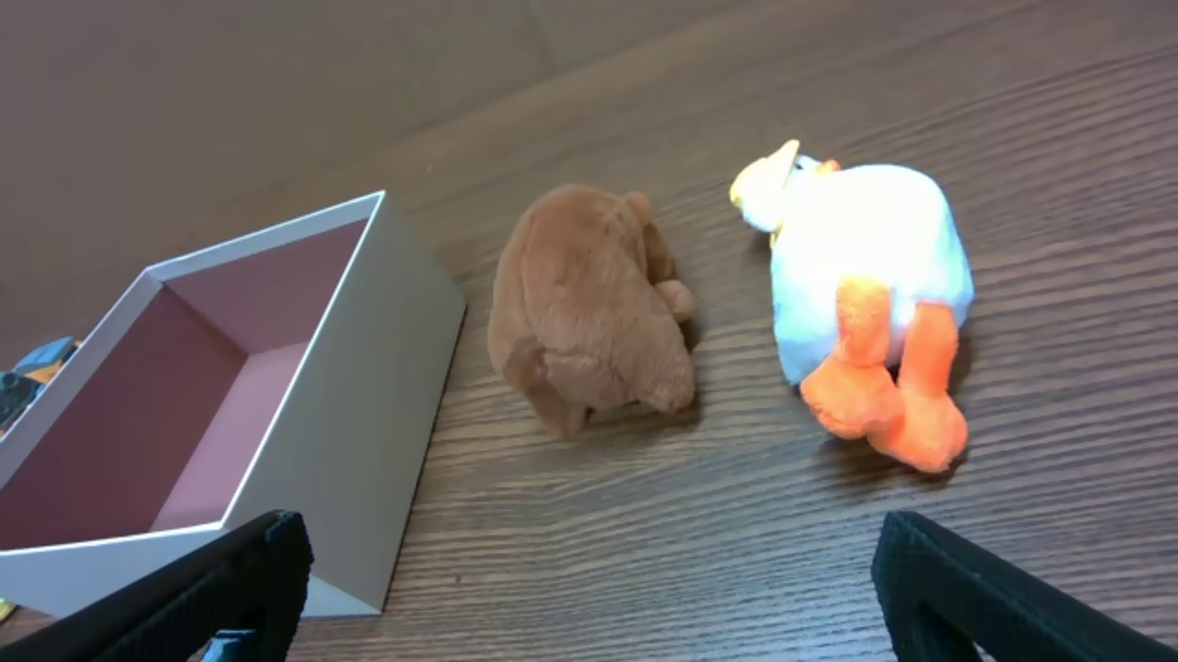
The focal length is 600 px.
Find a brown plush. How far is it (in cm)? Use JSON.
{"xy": [591, 306], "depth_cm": 23.3}
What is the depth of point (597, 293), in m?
0.23
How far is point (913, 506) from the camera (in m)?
0.21
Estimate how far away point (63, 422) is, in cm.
31.0
